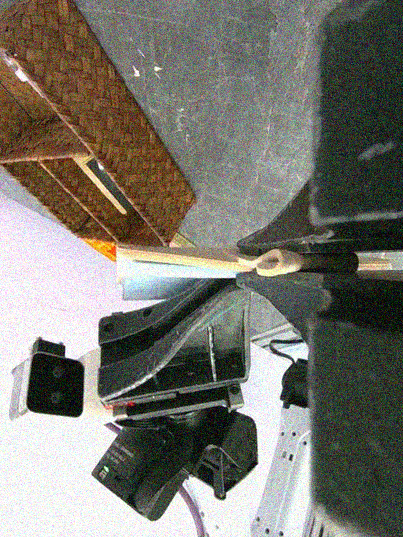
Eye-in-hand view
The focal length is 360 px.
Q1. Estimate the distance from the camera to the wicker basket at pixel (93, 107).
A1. roughly 31.4 cm

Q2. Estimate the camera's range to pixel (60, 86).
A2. roughly 28.8 cm

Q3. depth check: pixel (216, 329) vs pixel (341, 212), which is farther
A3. pixel (216, 329)

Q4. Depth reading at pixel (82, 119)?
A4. roughly 30.8 cm

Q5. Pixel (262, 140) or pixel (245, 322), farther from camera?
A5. pixel (262, 140)

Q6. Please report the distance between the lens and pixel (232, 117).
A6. roughly 32.1 cm

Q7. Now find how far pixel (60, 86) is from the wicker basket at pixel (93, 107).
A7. roughly 3.3 cm

